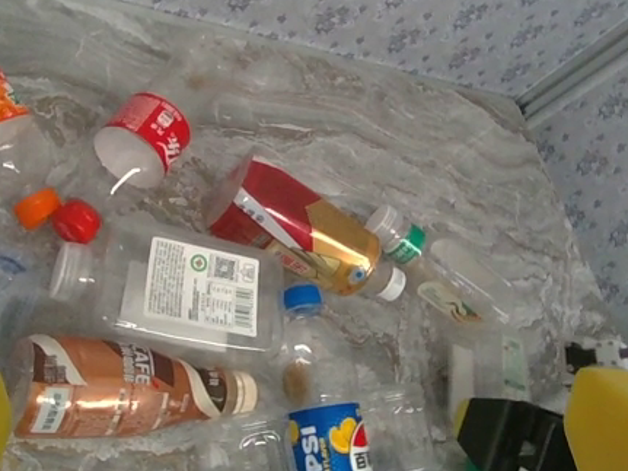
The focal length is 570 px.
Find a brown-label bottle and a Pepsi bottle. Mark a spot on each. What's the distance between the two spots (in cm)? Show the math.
Brown-label bottle: at (118, 385), depth: about 33.7 cm
Pepsi bottle: at (327, 455), depth: about 38.9 cm
Difference in the image plane: about 14.4 cm
Depth difference = 38.9 - 33.7 = 5.2 cm
Total distance = sqrt(difference in the image plane^2 + depth difference^2) = sqrt(14.4^2 + 5.2^2) = 15.3 cm
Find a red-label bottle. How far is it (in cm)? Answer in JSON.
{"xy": [143, 131], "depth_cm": 42.9}
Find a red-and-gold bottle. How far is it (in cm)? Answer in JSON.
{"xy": [293, 228], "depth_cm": 45.9}
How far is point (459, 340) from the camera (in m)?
0.58
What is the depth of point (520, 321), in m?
0.64
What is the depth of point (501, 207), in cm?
72.9
